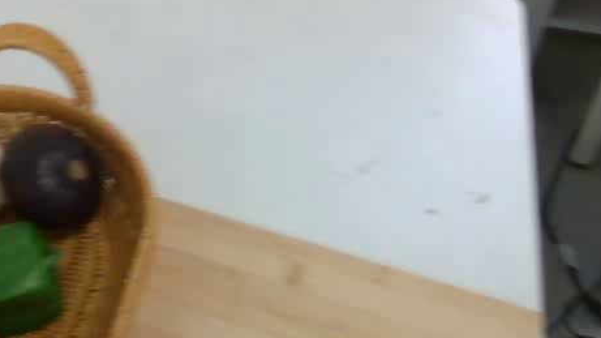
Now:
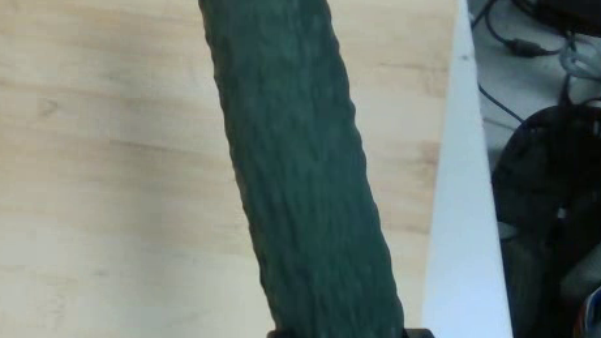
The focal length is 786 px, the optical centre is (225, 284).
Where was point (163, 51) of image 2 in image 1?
out of view
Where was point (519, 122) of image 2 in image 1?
out of view
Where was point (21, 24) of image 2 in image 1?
[239, 318]
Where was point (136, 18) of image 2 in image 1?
[314, 326]
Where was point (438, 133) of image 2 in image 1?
out of view
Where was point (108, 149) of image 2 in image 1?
out of view
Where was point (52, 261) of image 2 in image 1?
out of view
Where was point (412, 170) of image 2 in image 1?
out of view
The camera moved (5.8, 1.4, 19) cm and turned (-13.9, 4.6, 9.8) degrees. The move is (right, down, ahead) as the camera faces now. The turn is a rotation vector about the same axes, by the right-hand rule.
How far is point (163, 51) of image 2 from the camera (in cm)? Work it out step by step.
Match in image 1: out of view, so can't triangulate
Depth: about 39.9 cm
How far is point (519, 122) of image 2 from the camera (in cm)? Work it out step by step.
Match in image 1: out of view, so can't triangulate
Depth: about 100.9 cm
